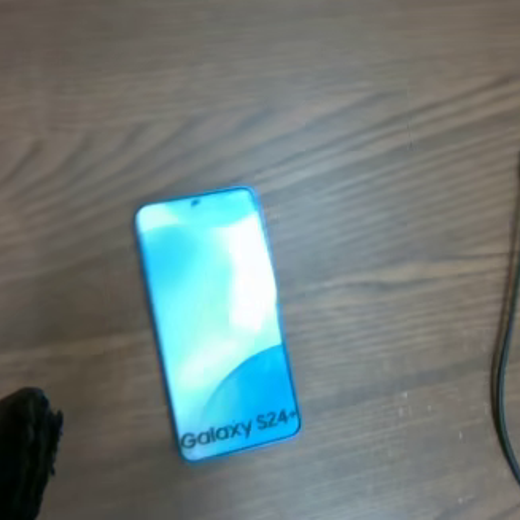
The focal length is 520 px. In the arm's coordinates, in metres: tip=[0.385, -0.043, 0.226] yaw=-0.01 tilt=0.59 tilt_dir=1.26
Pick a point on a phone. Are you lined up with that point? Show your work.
Phone: pixel (201, 232)
Going straight down, the gripper lands at: (232, 327)
Gap right in the picture ≈ -0.020 m
Gap up in the picture ≈ 0.057 m
Picture right, in the arm's axes = (cos(yaw), sin(yaw)) = (cos(-0.01), sin(-0.01)) = (1.000, -0.010)
Picture up, in the arm's axes = (-sin(yaw), cos(yaw)) = (0.010, 1.000)
Move = gap right × picture right + gap up × picture up = -0.020 × (1.000, -0.010) + 0.057 × (0.010, 1.000) = (-0.019, 0.057) m
New position = tip + move = (0.385, -0.043) + (-0.019, 0.057) = (0.366, 0.014) m
Distance to move = √((-0.019)² + 0.057²) = 0.060 m
Lined up (within 0.02 m)? 0.060 ≥ 0.02, so no
